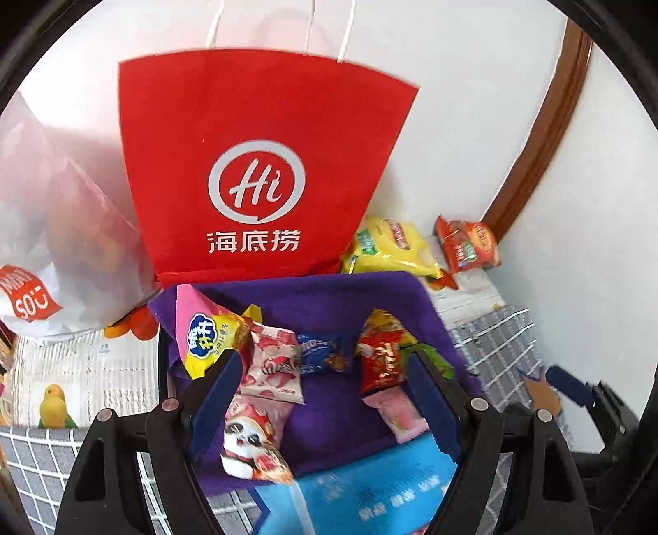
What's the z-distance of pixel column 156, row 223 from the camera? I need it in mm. Around 188 mm.
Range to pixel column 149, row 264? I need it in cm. Around 25.6 cm.
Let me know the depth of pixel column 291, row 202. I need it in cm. Around 22.1 cm.
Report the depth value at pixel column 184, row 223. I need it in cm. Around 20.1 cm.
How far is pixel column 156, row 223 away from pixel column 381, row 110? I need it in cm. Around 21.4 cm.
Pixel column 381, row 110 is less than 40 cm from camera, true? Yes.
